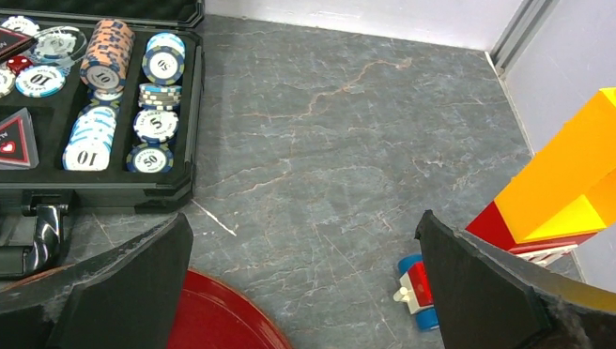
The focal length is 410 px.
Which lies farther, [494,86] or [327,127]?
[494,86]

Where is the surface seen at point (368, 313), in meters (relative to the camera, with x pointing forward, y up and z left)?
(0.349, -0.120, -0.052)

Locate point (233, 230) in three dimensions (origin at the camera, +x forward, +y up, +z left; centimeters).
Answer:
(37.4, -5.2, 6.9)

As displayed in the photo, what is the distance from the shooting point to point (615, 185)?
0.23 meters

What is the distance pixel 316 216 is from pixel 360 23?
0.33 m

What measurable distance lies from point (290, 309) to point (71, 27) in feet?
1.17

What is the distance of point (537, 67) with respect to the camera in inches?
22.46

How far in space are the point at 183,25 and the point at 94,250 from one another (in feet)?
0.84

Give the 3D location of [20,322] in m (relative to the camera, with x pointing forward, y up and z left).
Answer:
(0.062, -0.023, 0.044)

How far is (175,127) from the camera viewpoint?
0.38m

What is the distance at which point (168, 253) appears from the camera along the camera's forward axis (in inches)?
4.93

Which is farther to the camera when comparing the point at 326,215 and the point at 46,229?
the point at 326,215

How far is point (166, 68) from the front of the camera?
406 millimetres

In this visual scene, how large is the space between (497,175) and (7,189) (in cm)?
47.7

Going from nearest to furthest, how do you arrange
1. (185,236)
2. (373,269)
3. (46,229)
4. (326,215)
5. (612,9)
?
(185,236), (46,229), (373,269), (326,215), (612,9)

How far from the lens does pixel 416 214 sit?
0.42 m

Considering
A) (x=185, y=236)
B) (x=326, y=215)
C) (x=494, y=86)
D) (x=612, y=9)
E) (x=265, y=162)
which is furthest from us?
(x=494, y=86)

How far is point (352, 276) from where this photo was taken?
0.37 meters

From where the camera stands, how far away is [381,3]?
1.885 ft

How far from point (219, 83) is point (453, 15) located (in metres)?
0.36

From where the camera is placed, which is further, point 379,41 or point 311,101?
point 379,41

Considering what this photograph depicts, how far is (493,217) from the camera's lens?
10.24 inches

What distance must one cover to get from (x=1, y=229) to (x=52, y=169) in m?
0.07
